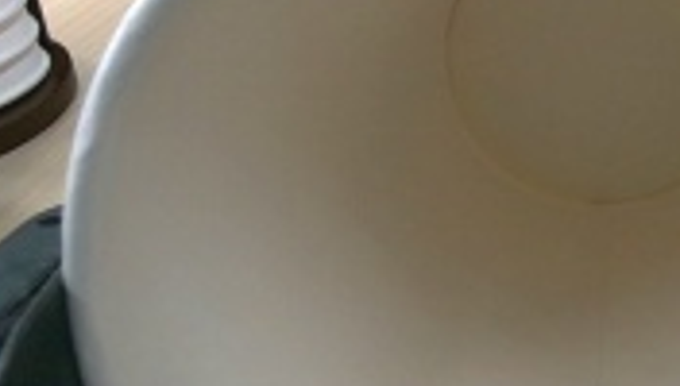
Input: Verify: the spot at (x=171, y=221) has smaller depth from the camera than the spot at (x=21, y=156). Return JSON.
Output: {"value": true}
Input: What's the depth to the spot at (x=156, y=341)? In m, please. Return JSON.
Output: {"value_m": 0.080}
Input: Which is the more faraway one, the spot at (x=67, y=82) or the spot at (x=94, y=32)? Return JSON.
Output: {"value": "spot at (x=94, y=32)"}
